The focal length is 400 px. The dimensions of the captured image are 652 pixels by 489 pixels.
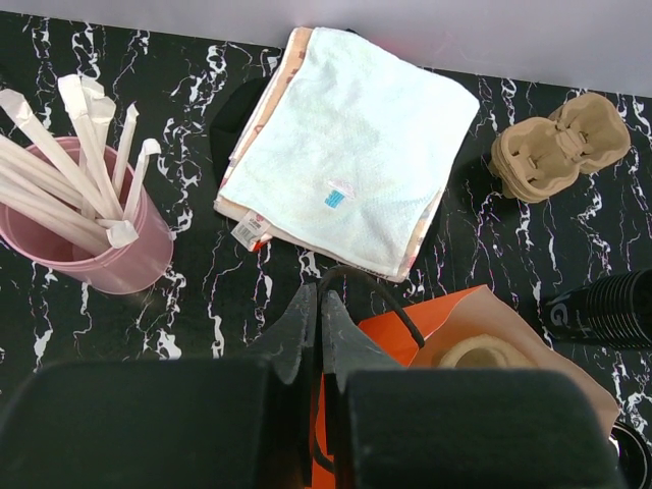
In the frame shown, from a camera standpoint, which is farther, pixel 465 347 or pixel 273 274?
pixel 273 274

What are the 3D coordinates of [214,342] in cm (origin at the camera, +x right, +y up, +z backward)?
(-12.7, -10.6, -44.5)

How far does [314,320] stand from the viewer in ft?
0.357

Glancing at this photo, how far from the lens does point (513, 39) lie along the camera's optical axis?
0.555 m

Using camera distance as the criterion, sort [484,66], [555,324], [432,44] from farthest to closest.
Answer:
[484,66] > [432,44] > [555,324]

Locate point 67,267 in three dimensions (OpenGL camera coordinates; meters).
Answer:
(-0.201, -0.015, -0.305)

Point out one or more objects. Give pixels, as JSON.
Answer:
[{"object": "thin black handle", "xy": [395, 305]}]

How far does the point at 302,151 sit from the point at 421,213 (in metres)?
0.164

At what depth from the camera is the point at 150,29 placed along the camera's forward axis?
1.710ft

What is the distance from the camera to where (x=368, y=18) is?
20.23 inches

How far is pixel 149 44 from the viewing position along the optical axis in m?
0.519

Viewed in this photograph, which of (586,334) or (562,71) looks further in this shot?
(562,71)

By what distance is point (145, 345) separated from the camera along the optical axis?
42.9cm

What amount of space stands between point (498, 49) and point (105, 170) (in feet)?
1.797

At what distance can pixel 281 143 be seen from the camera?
48.5 centimetres

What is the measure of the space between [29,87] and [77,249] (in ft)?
0.786

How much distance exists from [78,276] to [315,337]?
0.334 m

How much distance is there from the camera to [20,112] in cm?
25.9
